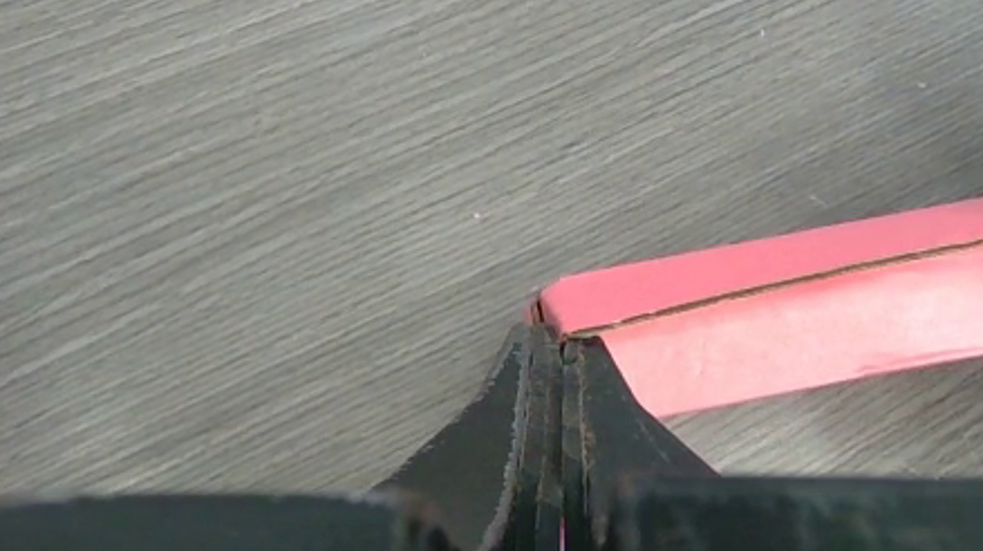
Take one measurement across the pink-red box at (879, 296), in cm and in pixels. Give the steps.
Actual size ≈ 2.8 cm
Edge pixels: (865, 220), (894, 370)
Apparent size = sqrt((894 - 865)^2 + (370 - 220)^2) = 153 px
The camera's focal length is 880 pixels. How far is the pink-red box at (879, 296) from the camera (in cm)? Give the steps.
Depth = focal length * actual size / apparent size = 880 * 2.8 / 153 = 16.1 cm
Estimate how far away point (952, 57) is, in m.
0.280
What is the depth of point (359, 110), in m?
0.246
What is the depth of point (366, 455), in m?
0.220
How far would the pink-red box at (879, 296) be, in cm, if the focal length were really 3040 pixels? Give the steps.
Depth = focal length * actual size / apparent size = 3040 * 2.8 / 153 = 55.6 cm
